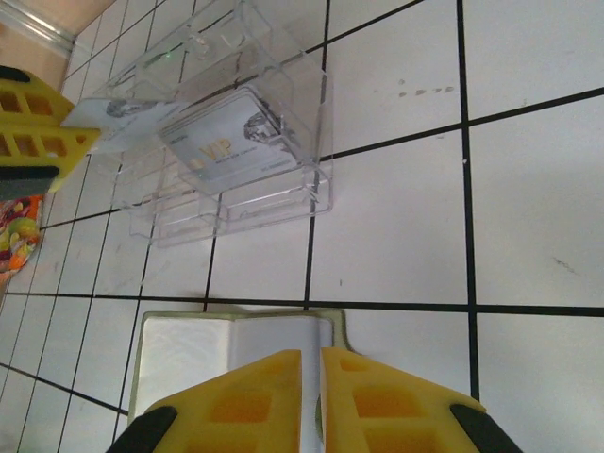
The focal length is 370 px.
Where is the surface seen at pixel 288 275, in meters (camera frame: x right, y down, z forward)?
(-0.009, 0.030, 0.254)

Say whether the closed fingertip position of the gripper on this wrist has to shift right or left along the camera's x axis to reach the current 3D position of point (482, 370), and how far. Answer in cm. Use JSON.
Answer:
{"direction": "right", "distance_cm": 8.1}

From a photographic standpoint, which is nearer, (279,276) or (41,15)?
(279,276)

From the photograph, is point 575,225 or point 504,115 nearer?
point 575,225

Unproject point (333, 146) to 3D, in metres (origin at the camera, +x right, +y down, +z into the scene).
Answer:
(0.022, -0.058, 0.257)

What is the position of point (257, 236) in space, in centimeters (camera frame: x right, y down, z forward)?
(-3.3, 0.4, 28.1)

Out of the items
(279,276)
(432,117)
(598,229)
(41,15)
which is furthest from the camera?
(41,15)

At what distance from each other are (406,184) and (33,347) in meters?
0.514

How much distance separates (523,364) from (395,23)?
0.221m

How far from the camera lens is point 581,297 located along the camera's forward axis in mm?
155

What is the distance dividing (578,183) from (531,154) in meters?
0.025

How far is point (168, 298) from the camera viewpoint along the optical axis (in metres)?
0.328

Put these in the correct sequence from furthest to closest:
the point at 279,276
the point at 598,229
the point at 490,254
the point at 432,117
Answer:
the point at 279,276, the point at 432,117, the point at 490,254, the point at 598,229

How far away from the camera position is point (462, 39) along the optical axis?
218 millimetres

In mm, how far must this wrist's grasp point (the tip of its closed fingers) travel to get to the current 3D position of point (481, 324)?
117

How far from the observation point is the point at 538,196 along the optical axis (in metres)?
0.174

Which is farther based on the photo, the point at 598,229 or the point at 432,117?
the point at 432,117

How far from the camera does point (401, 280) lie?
0.204 metres

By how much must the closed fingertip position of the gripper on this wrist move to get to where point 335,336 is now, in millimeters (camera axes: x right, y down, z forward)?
(18, 27, 123)

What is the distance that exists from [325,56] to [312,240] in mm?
145

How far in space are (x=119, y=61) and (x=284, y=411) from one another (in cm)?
61.9

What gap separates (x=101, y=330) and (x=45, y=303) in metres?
0.167

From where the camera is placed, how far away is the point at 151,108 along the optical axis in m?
0.189

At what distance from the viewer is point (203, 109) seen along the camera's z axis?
0.225 meters

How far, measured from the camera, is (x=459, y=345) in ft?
0.587

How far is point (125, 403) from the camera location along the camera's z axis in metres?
0.328

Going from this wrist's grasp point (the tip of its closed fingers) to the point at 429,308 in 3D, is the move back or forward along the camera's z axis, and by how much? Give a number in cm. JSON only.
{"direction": "forward", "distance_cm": 9.9}
